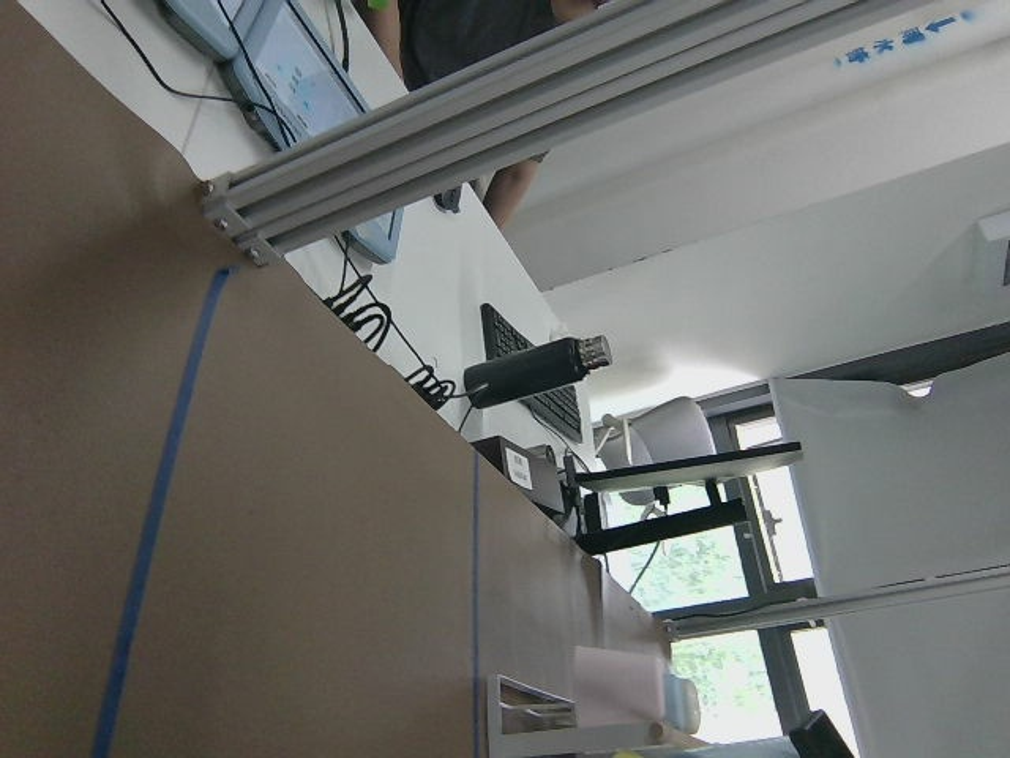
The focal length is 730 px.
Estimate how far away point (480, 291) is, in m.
1.231
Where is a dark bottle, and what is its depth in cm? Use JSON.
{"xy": [516, 375], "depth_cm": 102.0}
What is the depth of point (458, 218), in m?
1.247
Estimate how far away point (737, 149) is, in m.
2.407
